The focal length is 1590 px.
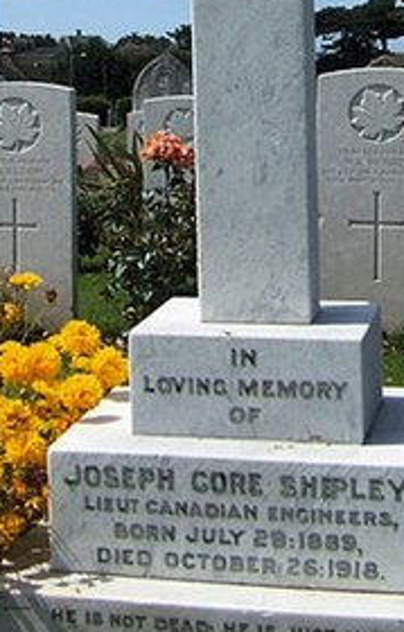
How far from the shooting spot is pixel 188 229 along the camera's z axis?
32.4 feet

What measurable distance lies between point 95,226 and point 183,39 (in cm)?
3804

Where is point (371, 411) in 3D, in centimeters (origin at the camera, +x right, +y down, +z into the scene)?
(45, 25, 425)

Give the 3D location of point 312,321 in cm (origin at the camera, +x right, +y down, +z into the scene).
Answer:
(30, 1, 426)

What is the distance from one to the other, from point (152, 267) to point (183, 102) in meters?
4.33

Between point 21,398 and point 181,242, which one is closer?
point 21,398

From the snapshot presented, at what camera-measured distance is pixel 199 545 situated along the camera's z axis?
4.10 meters

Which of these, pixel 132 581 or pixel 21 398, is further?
pixel 21 398

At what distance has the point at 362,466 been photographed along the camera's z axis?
156 inches

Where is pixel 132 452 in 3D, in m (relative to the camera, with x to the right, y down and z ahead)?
(-0.18, 0.35, 4.12)

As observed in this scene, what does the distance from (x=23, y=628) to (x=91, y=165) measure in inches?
485

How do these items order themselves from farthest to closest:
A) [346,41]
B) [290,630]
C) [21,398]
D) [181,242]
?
[346,41] → [181,242] → [21,398] → [290,630]

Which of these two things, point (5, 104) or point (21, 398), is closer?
point (21, 398)

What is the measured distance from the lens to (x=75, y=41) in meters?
62.1

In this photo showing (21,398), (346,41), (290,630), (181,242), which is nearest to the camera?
(290,630)

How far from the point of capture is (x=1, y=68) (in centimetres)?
3813

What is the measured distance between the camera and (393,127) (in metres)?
10.0

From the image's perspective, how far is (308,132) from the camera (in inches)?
163

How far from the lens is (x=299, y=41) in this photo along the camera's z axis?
4084 millimetres

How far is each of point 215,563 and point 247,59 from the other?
130cm

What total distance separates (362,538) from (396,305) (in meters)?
6.42

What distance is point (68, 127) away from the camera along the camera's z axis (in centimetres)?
1005

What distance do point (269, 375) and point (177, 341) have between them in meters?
0.26
